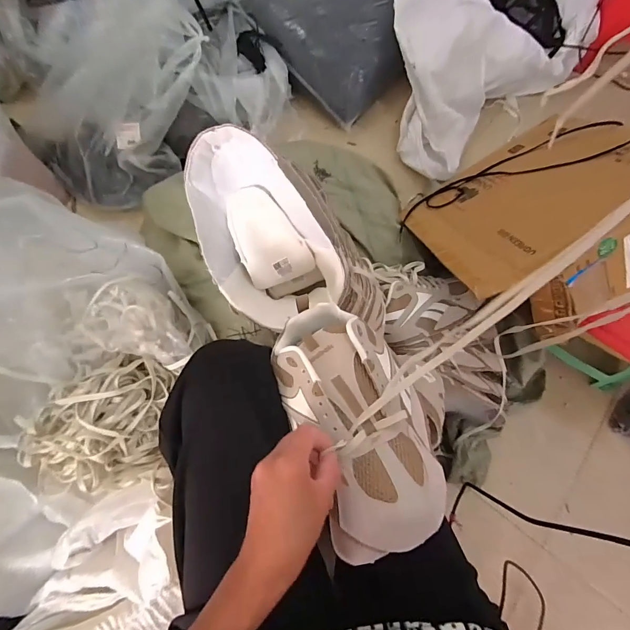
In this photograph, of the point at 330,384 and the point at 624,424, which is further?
the point at 624,424

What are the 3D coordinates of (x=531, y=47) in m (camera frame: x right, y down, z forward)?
(0.585, -0.721, 0.931)

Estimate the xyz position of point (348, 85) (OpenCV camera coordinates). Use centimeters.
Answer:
(8.9, -58.8, 91.6)

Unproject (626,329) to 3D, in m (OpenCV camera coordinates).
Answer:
(0.621, 0.029, 0.691)

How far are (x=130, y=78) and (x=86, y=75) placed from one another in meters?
0.093

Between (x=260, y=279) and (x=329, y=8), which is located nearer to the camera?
(x=260, y=279)

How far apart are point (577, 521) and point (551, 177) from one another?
0.654 metres

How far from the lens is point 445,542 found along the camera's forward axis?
0.413 meters

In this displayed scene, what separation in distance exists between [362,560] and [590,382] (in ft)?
2.302

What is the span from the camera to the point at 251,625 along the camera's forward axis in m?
0.245

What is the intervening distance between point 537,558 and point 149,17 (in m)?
1.379

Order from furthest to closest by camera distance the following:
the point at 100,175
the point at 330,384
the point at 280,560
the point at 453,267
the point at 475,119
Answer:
the point at 475,119, the point at 100,175, the point at 453,267, the point at 330,384, the point at 280,560

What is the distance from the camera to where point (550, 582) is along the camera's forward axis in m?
0.666

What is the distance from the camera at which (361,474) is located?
0.329 meters

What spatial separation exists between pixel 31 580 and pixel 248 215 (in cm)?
74.1

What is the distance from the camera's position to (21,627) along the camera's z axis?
0.626 metres

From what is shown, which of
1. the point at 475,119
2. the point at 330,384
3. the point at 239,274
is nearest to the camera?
the point at 330,384

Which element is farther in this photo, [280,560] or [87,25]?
[87,25]

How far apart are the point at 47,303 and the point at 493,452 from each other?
2.775 ft

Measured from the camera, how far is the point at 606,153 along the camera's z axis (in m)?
0.570

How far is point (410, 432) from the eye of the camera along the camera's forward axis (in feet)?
1.185

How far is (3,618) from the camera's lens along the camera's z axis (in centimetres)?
66.2

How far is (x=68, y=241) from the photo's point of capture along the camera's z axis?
57.8cm
